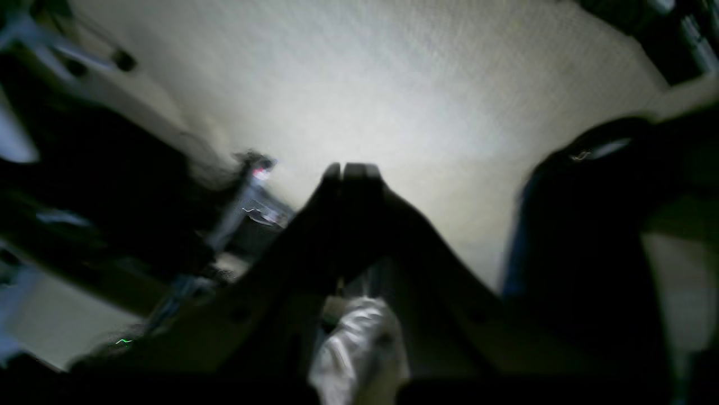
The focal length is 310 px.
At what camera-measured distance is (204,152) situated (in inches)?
45.88

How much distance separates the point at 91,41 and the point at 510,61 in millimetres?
1146

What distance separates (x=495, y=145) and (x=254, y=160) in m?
0.78

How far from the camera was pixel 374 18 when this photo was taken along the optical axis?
0.57 m

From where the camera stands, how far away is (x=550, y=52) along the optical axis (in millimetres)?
522

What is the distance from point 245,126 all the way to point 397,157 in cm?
48.6

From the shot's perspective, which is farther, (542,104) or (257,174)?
(257,174)

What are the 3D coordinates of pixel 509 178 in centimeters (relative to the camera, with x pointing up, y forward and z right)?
(6.0, 75.5, 36.5)

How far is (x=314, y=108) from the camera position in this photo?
79.6 cm

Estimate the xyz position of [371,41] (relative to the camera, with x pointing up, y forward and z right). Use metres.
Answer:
(0.319, 0.610, 0.021)

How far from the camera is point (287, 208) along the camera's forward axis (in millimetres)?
1261

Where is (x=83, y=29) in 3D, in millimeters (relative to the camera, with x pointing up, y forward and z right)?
(500, 874, -798)

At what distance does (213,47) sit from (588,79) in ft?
2.66

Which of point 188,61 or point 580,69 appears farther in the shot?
point 188,61

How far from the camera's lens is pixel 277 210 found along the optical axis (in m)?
1.26

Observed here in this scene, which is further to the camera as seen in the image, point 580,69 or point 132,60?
point 132,60

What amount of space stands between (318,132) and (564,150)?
0.59 metres

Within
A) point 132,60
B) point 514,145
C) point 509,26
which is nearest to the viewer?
point 509,26

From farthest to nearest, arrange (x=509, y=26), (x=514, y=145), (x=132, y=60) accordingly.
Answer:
(x=132, y=60)
(x=514, y=145)
(x=509, y=26)

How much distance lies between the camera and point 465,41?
551 mm

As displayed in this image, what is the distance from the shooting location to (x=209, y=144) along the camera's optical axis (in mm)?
1110

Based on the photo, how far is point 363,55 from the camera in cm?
63.7

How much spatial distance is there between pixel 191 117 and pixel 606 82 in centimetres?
110.5
